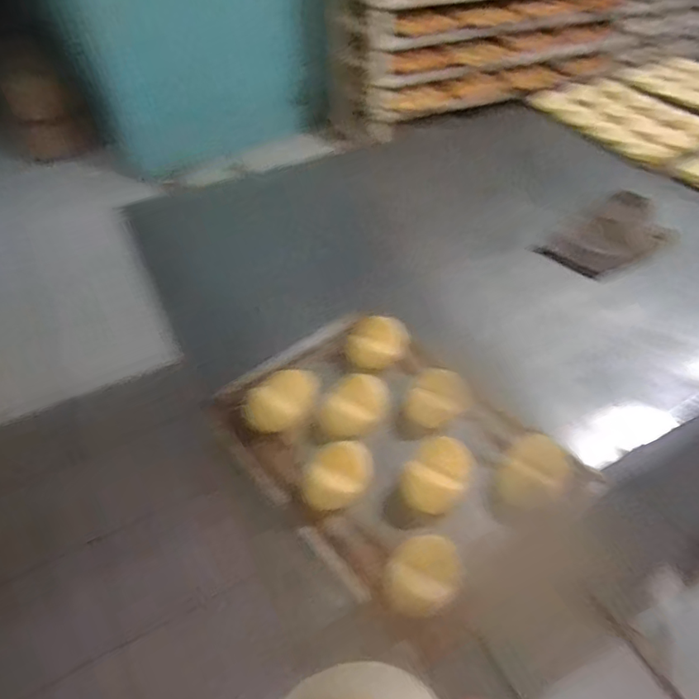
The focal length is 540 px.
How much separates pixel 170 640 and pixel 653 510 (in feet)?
4.51

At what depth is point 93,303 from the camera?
8.526 ft

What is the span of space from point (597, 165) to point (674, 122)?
25.1 centimetres

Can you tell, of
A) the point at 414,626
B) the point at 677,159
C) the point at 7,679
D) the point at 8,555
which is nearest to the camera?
the point at 414,626

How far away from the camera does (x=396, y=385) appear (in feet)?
2.52

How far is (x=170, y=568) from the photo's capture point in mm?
1638

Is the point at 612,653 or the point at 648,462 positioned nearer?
the point at 612,653

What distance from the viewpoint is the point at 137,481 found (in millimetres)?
1780

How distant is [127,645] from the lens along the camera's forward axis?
1488mm

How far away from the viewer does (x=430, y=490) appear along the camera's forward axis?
0.68 m

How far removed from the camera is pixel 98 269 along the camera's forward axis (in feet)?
8.53

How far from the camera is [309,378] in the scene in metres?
0.76

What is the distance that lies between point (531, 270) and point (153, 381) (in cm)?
137.2

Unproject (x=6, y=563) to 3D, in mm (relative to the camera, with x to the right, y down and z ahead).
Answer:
(-930, 581, 1539)

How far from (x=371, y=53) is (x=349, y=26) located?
14.5cm

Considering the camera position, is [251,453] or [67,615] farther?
[67,615]

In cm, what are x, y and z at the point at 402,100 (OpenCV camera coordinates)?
(26.6, -122.4, 264.8)

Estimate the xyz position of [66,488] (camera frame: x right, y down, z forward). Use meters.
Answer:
(-0.851, 0.420, 1.697)

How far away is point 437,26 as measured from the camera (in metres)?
2.43

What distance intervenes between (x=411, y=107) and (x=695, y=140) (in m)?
1.62

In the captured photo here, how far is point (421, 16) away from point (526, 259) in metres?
1.93

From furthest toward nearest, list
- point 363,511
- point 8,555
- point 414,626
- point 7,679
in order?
point 8,555 → point 7,679 → point 363,511 → point 414,626
